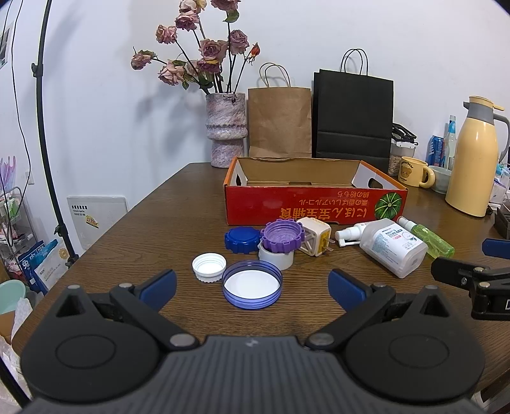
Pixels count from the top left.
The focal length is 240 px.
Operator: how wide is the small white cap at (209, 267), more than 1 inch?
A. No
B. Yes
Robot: B
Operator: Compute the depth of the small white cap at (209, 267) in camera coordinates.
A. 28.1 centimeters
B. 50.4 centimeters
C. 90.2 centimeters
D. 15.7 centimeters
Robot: A
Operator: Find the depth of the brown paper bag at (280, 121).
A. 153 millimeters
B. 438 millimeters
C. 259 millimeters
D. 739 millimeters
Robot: D
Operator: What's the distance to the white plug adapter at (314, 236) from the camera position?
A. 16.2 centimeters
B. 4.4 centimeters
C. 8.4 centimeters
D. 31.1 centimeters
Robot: D
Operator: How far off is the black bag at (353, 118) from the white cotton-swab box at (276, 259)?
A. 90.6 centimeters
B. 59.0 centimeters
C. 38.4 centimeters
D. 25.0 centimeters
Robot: B
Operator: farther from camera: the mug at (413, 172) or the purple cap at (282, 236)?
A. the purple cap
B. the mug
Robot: B
